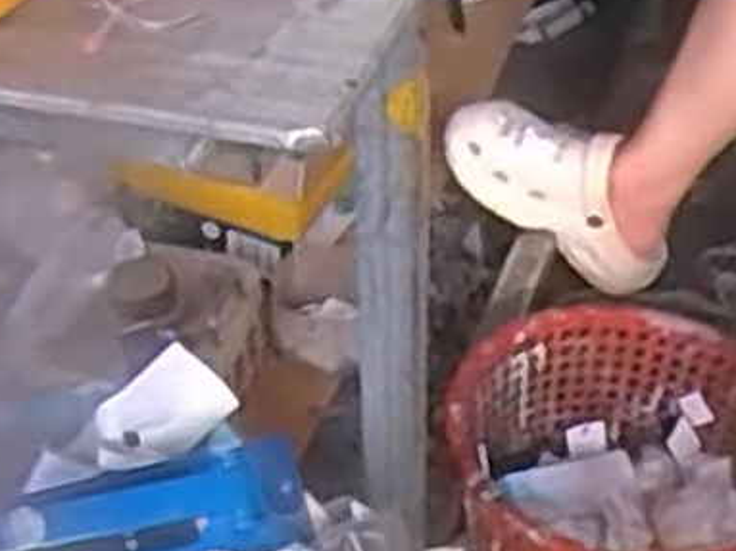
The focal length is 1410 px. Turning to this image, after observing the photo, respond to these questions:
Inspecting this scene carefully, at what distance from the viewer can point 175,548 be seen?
32.74 inches

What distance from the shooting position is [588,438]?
1279 millimetres

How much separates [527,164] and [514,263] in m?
0.098

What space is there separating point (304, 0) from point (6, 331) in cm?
75.2

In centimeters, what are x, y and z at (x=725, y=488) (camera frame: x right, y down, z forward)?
(28.6, 17.3, 120.2)

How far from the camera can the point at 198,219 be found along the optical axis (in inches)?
56.22

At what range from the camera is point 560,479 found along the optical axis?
121.6 centimetres

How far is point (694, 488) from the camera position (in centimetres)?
120.8

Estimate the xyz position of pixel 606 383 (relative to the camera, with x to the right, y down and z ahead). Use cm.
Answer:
(20.2, 9.3, 126.1)

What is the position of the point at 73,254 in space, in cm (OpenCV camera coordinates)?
(-27.1, -1.9, 127.6)

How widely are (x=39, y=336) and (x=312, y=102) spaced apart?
774 mm

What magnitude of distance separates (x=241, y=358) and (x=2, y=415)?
0.324 m

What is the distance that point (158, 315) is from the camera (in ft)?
4.007

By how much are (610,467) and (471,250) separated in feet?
1.539

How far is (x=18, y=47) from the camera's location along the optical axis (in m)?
0.589

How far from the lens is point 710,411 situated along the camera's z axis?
124.8cm

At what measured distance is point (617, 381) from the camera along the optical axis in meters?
1.260
